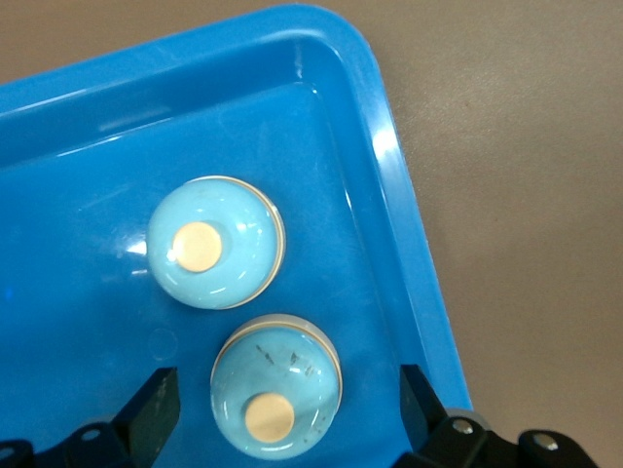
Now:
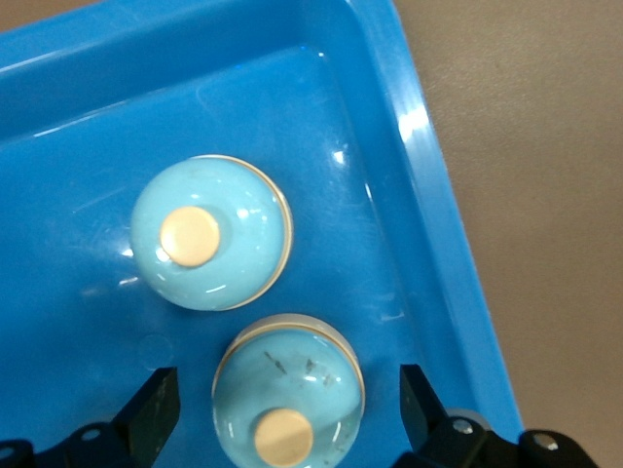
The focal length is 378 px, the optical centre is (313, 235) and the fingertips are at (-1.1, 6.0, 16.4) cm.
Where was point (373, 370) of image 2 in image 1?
[351, 366]
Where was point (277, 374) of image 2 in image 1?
[266, 364]
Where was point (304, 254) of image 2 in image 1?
[294, 262]
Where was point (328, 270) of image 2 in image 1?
[315, 277]
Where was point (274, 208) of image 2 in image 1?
[269, 222]
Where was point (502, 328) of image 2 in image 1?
[466, 332]
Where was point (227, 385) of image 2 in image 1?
[223, 373]
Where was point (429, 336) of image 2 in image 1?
[400, 337]
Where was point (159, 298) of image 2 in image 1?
[167, 296]
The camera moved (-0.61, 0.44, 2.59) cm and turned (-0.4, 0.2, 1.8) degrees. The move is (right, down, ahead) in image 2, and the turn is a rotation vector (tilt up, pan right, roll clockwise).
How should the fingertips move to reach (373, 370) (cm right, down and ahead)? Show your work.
Match in image 1: (351, 366)
Lens distortion: small
Corrected for the turn = (351, 366) rotated by (0.4, -0.2, -1.8) degrees = (354, 362)
Parallax in x = 354 − 373 = -19 px
Pixels from centre = 354 − 313 = 41 px
Depth = (focal length × move right − pixels from centre × move ahead) / parallax = (378 × (-0.61) − 41 × 2.59) / (-19) = (-230.58 − 106.19) / (-19) = -336.77 / (-19) = 17.7 cm
Right of the camera = (x − centre x) × depth / focal length = (373 − 313) × 17.7 / 378 = 2.8 cm
Down from the camera = (y − centre y) × depth / focal length = (370 − 235) × 17.7 / 378 = 6.3 cm
Offset = (right, down, depth) − fingertips = (2.8, 6.3, 17.7) − (-1.1, 6.0, 16.4) = (3.9, 0.3, 1.3) cm
Is that point where the fingertips would close? maybe
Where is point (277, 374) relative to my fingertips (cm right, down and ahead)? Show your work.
Match in image 1: (266, 364)
Lens distortion: small, but there's too little parallax to triangulate reliably
Depth ≈ 13.8 cm
Right of the camera = (x − centre x) × depth / focal length = (277 − 313) × 13.8 / 378 = -1.3 cm
Down from the camera = (y − centre y) × depth / focal length = (374 − 235) × 13.8 / 378 = 5.1 cm
Offset = (right, down, depth) − fingertips = (-1.3, 5.1, 13.8) − (-1.1, 6.0, 16.4) = (-0.2, -0.9, -2.6) cm
Is that point where the fingertips would close? maybe
